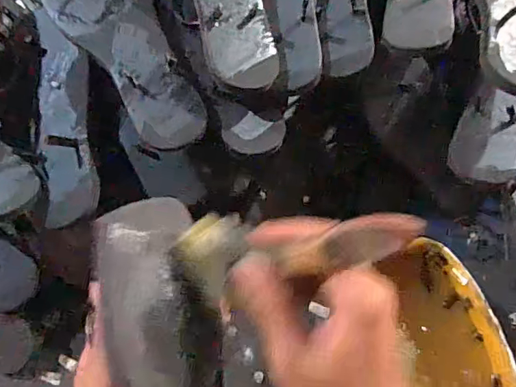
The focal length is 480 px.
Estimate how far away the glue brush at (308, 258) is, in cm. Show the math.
Edges: (189, 279), (419, 217)
Real span across the line of sight ≈ 13.5 cm
Span in the image = √((419 - 189)² + (279 - 217)²) = 238 px
Depth = focal length × real span / span in the image = 480 × 13.5 / 238 = 27.2 cm
